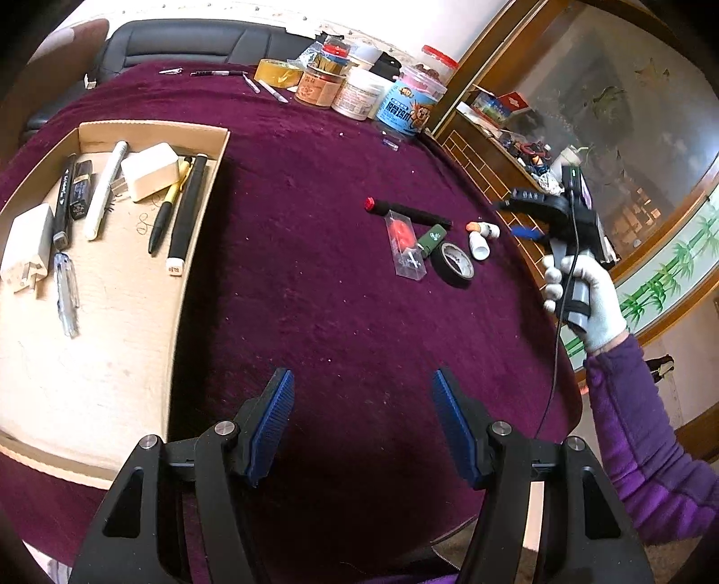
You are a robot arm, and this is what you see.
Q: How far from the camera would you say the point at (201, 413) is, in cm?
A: 12.7 cm
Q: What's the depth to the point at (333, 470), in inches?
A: 5.7 in
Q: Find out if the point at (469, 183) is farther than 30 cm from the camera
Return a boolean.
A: true
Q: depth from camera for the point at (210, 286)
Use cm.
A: 17.0 cm
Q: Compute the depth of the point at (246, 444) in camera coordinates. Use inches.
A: 2.7 in
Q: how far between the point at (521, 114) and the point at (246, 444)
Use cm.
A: 168.1 cm
